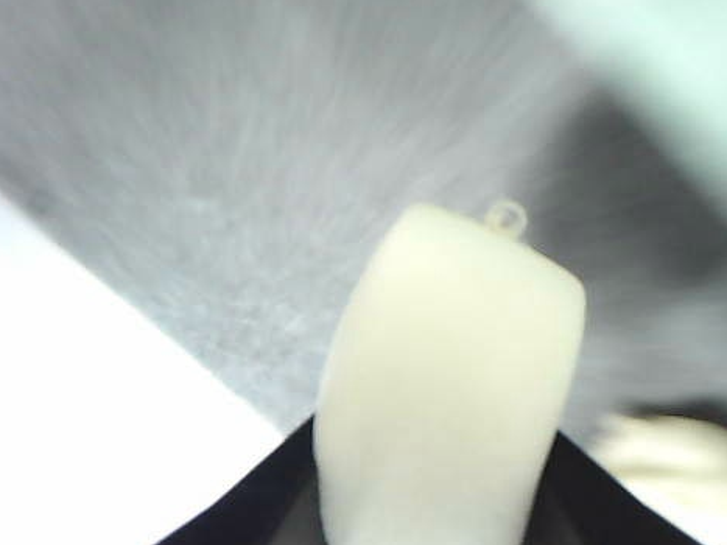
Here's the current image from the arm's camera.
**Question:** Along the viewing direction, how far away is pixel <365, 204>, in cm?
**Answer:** 19.0 centimeters

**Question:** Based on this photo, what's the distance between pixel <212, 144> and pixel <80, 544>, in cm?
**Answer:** 16.2 centimeters

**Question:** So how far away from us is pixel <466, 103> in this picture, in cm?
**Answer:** 17.2 centimeters

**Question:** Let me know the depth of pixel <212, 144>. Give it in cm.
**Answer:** 19.5 centimeters

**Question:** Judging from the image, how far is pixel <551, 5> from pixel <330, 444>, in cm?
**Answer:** 11.3 centimeters

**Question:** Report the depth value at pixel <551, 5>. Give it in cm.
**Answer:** 15.6 centimeters

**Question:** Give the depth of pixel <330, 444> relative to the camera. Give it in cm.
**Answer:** 9.7 centimeters

